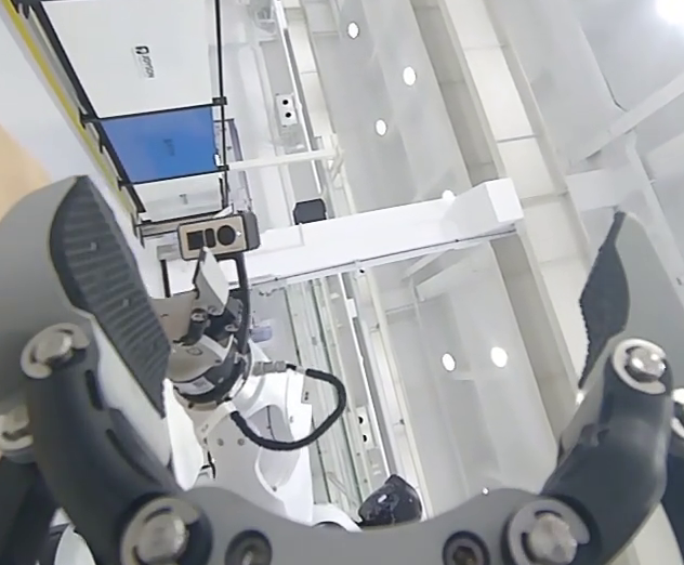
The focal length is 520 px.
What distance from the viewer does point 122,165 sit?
5176 millimetres

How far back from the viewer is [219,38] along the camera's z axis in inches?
140.46

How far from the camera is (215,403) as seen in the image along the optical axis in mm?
439

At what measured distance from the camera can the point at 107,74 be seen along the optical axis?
3.65 meters

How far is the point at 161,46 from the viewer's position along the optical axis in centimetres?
348.0

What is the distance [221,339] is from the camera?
1.390 ft

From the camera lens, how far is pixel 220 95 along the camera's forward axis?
4313 mm

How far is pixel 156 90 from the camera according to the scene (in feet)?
13.08
